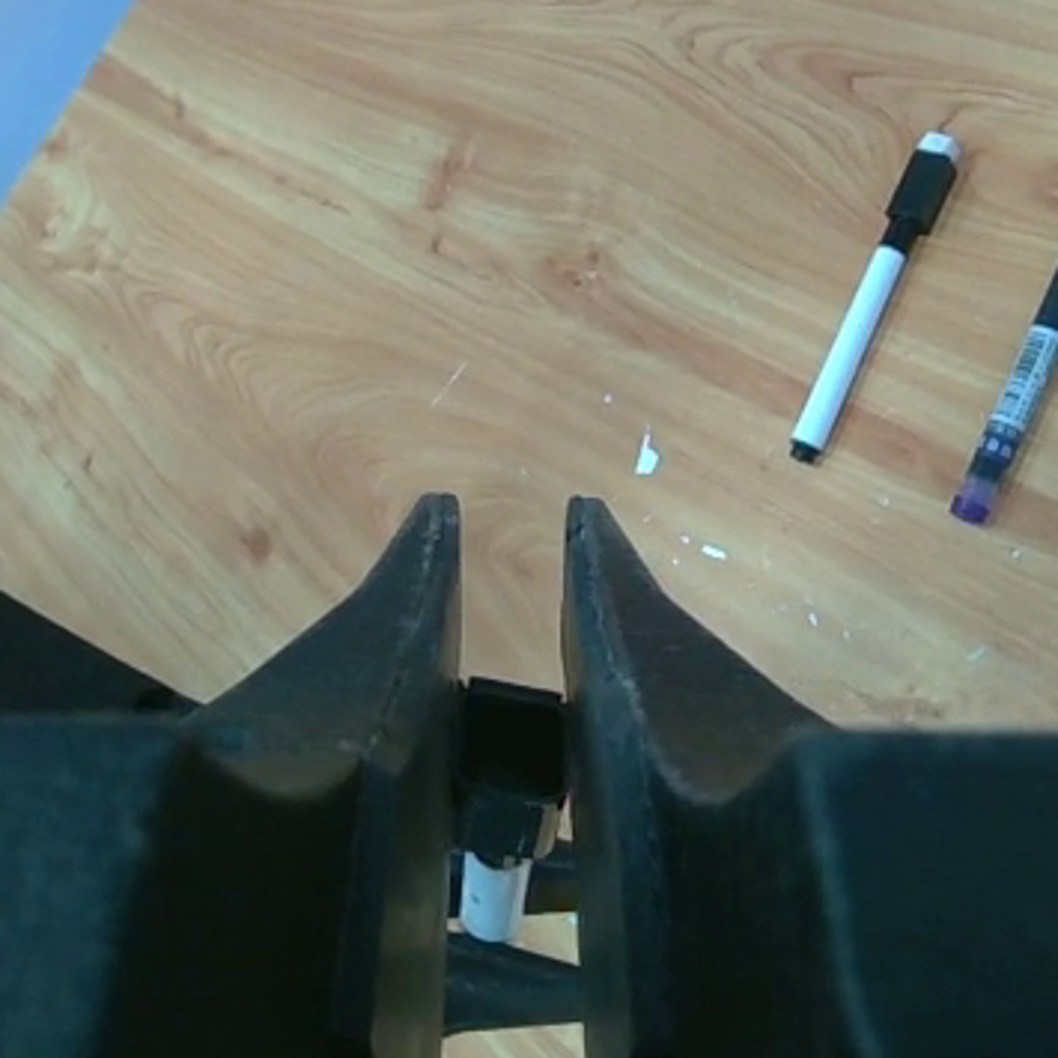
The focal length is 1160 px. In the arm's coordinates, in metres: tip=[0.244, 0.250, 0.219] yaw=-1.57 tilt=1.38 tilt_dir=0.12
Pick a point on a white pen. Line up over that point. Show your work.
White pen: pixel (928, 180)
Spot straight below the gripper: (896, 754)
Error right in the picture ≈ 0.037 m
Error up in the picture ≈ 0.165 m
Picture right, in the arm's axes = (cos(yaw), sin(yaw)) = (cos(-1.57), sin(-1.57)) = (0.001, -1.000)
Picture up, in the arm's axes = (-sin(yaw), cos(yaw)) = (1.000, 0.001)
Move = error right × picture right + error up × picture up = 0.037 × (0.001, -1.000) + 0.165 × (1.000, 0.001) = (0.165, -0.037) m
Goal = tip + move = (0.244, 0.250) + (0.165, -0.037) = (0.409, 0.213) m
Length of the move = √(0.165² + (-0.037)²) = 0.169 m
Lined up before moving (within 0.02 m)? 0.169 ≥ 0.02, so no
